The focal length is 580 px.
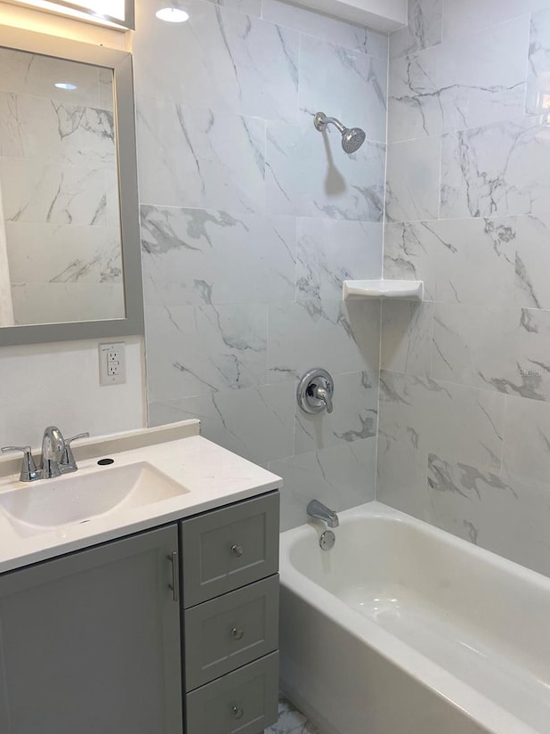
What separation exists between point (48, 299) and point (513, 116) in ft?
4.99

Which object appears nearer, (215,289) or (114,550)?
(114,550)

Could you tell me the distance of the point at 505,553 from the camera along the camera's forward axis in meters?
2.01

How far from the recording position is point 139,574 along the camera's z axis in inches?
51.1

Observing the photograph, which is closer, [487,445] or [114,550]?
[114,550]

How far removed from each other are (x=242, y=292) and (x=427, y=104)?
98 centimetres

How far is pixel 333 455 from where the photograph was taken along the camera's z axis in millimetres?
2298

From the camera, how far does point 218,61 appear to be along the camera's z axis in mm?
1764

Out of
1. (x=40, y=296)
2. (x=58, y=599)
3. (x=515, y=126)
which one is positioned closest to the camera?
(x=58, y=599)

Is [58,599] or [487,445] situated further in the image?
[487,445]

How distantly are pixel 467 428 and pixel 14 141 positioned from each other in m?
1.69

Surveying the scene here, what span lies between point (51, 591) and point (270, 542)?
0.56 metres

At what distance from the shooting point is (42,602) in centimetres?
116

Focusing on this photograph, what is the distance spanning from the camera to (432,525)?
2253mm

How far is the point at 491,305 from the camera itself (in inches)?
76.8

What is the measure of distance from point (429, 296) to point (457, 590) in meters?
1.09

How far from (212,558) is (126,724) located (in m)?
0.41

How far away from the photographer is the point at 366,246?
7.40 feet

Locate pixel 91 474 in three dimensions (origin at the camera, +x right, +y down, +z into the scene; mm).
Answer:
(-492, 287, 1541)

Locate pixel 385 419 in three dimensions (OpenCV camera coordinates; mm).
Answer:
(462, 217, 2396)

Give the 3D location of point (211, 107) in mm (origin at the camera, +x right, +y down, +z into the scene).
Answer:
(-195, -795, 1771)

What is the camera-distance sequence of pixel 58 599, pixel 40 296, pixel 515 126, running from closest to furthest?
pixel 58 599 → pixel 40 296 → pixel 515 126

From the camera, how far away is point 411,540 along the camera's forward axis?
2.27 meters
